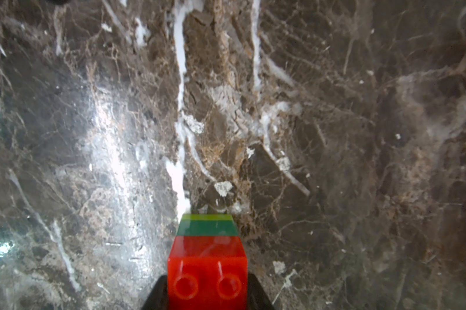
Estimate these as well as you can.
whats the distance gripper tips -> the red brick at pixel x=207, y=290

Roughly 0.017m

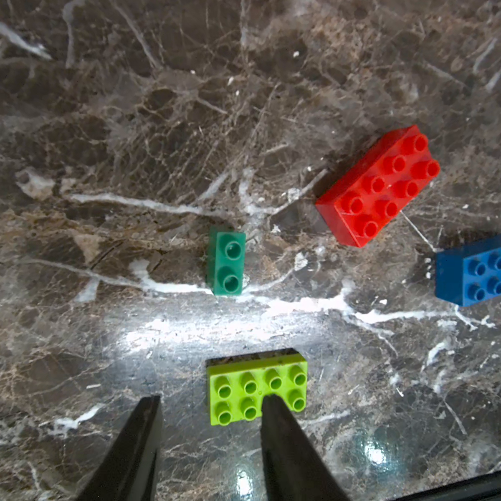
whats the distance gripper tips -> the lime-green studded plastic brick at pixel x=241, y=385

Roughly 0.082m

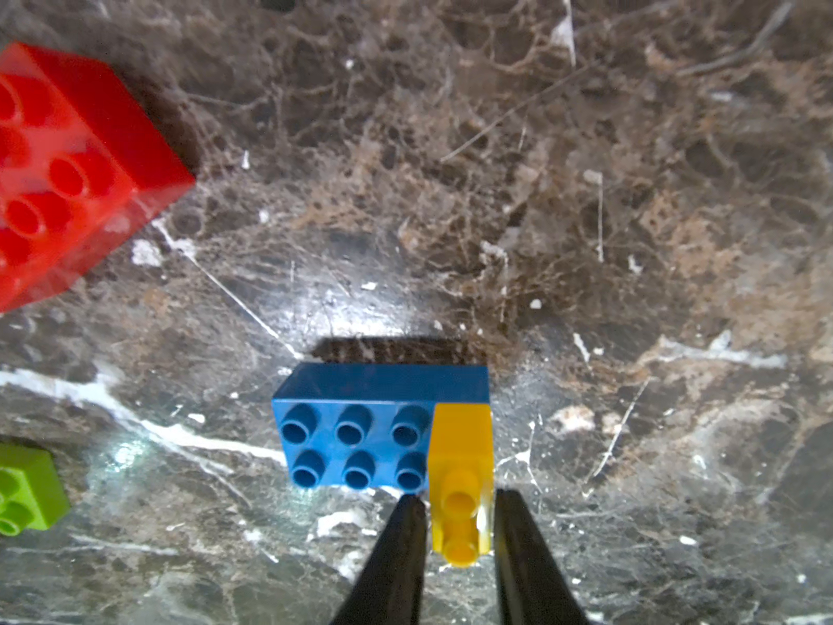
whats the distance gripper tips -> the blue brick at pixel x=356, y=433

Roughly 0.037m

